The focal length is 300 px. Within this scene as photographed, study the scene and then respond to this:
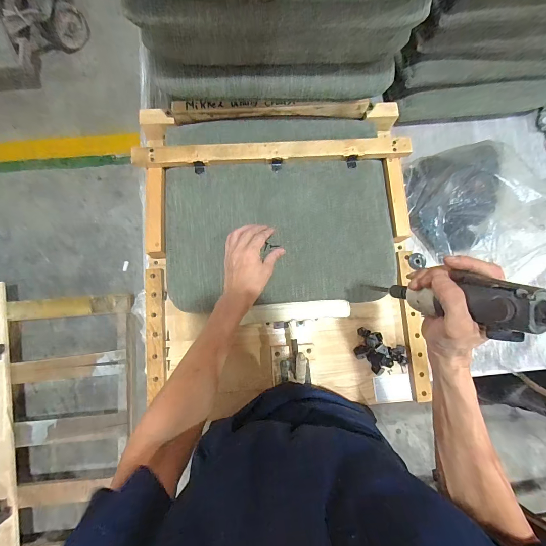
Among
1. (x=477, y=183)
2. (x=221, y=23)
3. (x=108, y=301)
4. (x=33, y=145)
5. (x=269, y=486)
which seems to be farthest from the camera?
(x=33, y=145)

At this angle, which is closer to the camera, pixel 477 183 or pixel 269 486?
pixel 269 486

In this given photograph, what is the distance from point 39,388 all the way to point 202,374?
129.4 centimetres

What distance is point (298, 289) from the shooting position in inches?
21.39

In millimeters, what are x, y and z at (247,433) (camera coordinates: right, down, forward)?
(-27, 170, 316)

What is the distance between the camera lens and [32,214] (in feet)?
4.468

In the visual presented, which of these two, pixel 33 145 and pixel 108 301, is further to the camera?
pixel 33 145

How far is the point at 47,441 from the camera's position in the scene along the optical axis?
113.1 centimetres

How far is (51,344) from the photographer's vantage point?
1.298 m

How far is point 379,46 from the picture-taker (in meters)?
0.475

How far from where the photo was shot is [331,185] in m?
0.585

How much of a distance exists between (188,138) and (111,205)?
0.993m

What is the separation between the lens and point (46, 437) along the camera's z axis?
1125 millimetres

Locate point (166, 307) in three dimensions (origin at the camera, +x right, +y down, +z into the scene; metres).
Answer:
(-0.212, 0.069, 0.590)

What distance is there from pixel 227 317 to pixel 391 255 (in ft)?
1.126

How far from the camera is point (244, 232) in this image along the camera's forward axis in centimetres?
51.9

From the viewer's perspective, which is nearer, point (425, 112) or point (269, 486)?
point (269, 486)

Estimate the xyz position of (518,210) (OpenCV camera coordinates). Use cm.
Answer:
(50.7, -12.9, 61.3)

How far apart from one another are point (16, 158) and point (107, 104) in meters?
0.496

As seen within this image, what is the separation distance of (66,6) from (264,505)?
1973mm

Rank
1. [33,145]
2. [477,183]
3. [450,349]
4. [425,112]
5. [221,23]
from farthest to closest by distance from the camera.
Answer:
[33,145] > [425,112] > [477,183] > [221,23] > [450,349]

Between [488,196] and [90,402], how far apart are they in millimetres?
1533

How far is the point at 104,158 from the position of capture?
141.0cm
